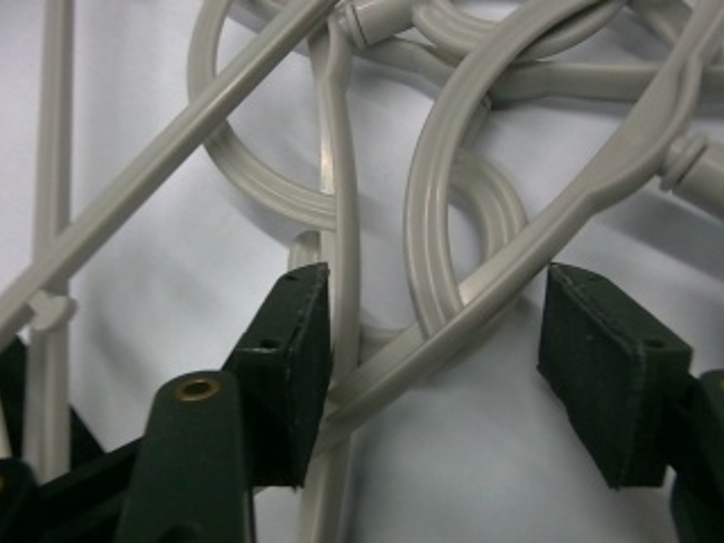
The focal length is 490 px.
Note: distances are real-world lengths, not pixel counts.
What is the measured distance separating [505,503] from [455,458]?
1.4cm

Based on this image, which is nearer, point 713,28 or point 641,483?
point 641,483

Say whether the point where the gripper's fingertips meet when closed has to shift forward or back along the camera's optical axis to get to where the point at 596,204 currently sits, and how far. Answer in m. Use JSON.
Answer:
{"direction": "back", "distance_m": 0.021}

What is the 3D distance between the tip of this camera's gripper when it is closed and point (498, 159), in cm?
4.9

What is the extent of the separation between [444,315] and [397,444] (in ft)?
0.108

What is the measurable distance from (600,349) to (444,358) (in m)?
0.042

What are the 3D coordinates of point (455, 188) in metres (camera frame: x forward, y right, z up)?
(0.128, 0.025, 0.022)

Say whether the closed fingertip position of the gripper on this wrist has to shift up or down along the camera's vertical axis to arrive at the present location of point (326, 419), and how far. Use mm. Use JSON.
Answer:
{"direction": "down", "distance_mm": 23}

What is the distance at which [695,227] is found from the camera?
10.9 cm

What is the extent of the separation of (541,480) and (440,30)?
0.115 m

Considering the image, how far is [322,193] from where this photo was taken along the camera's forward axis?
0.127m

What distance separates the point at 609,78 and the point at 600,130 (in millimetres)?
13

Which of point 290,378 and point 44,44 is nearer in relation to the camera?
point 290,378

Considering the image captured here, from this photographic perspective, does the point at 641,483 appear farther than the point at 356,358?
No

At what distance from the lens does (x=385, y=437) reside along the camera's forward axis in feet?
0.377

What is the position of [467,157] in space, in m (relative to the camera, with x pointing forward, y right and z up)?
(0.128, 0.028, 0.030)

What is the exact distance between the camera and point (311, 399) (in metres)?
0.081

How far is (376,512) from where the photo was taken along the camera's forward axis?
109 mm

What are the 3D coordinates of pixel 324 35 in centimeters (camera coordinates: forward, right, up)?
(14.2, -1.0, 6.8)

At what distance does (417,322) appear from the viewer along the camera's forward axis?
0.366 feet

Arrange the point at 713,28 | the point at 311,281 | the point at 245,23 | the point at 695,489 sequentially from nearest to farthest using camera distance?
the point at 695,489 < the point at 311,281 < the point at 713,28 < the point at 245,23

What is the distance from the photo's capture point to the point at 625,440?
0.067 m

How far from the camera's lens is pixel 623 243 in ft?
0.370

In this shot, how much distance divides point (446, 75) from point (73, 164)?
0.143m

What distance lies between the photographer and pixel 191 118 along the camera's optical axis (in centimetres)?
13.9

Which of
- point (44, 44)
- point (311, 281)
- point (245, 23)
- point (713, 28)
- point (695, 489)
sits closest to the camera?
point (695, 489)

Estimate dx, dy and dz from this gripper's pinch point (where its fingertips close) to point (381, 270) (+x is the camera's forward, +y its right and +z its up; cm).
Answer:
(2.0, -1.1, 0.9)
